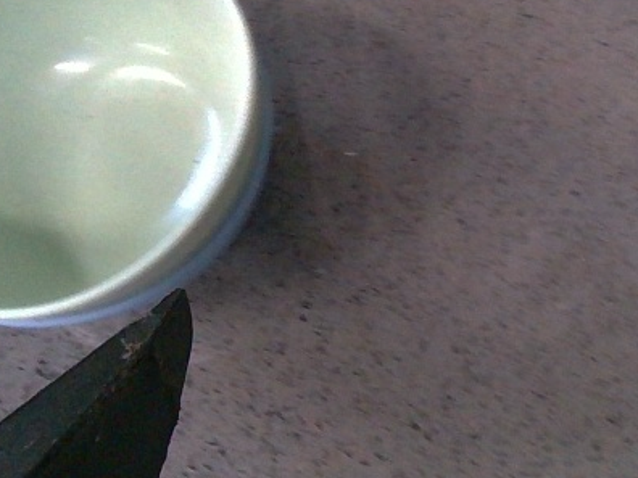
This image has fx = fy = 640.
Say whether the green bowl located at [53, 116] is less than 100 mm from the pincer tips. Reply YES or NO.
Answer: NO.
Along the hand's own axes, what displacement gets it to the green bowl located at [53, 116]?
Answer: Left: 147 mm; down: 44 mm; forward: 160 mm.
